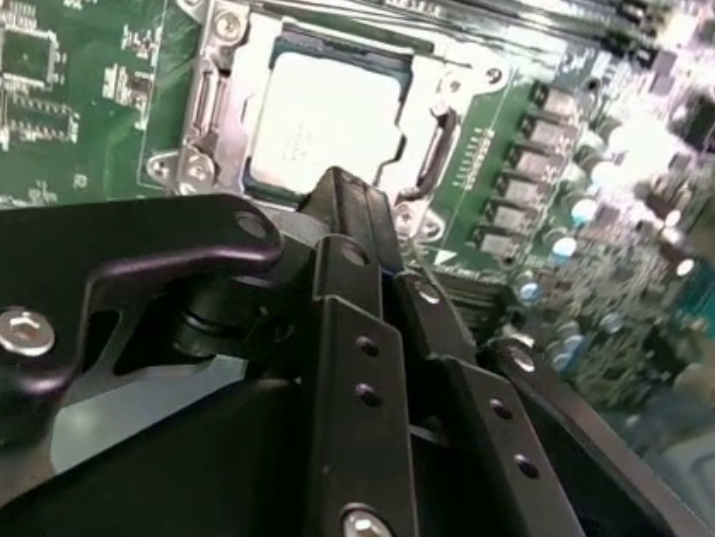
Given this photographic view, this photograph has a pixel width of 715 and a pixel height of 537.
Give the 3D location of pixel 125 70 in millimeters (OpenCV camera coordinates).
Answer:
(-71, -61, 200)

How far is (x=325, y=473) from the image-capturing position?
0.070 metres

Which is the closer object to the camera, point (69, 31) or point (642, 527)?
point (642, 527)

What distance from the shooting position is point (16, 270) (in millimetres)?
77

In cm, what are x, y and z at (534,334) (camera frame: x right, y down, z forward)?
(6.3, 2.4, 24.9)

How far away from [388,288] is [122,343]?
5.2 centimetres

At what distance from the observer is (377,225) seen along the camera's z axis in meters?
0.150

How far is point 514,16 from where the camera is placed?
20.3 centimetres

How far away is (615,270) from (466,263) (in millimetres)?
56

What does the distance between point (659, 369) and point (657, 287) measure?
0.104 feet

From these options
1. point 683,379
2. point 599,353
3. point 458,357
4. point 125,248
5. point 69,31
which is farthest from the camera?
point 599,353

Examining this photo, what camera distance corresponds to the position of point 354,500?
6.8 cm

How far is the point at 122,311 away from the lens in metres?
0.095

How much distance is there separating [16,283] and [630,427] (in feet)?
0.900

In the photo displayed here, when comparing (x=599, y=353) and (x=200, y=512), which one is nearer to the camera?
(x=200, y=512)

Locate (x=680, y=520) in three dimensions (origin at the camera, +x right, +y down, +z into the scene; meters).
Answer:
(0.046, 0.036, 0.102)

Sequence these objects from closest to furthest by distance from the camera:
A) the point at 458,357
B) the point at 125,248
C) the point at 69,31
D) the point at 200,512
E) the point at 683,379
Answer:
1. the point at 200,512
2. the point at 125,248
3. the point at 458,357
4. the point at 69,31
5. the point at 683,379

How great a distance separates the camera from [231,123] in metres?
0.206

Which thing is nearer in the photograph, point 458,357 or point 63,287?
point 63,287

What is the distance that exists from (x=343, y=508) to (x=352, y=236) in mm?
78

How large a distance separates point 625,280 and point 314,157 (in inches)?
5.04

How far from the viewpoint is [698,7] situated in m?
0.192

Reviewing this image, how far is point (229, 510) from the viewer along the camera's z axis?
70 millimetres
